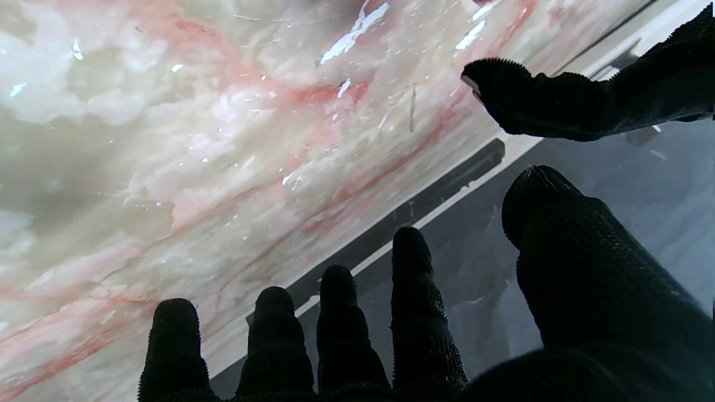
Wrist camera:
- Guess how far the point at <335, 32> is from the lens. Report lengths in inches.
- 7.3in.
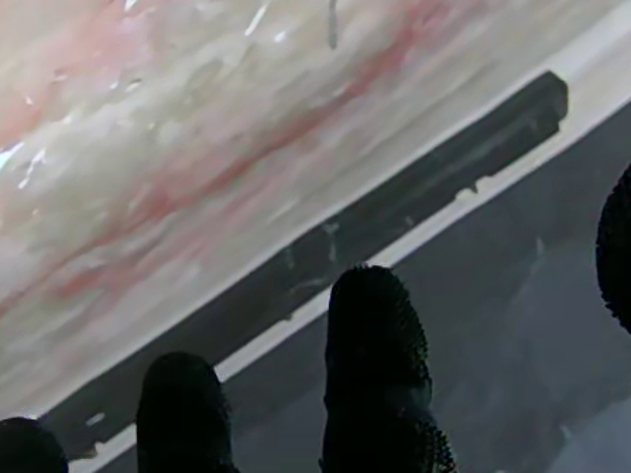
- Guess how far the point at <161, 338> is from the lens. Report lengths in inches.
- 22.3in.
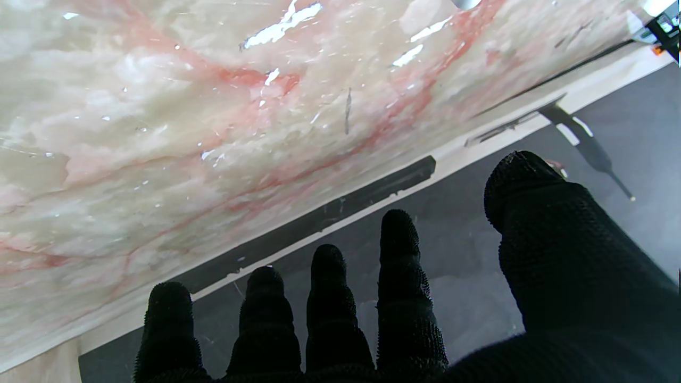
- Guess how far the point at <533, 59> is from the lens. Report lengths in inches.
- 19.9in.
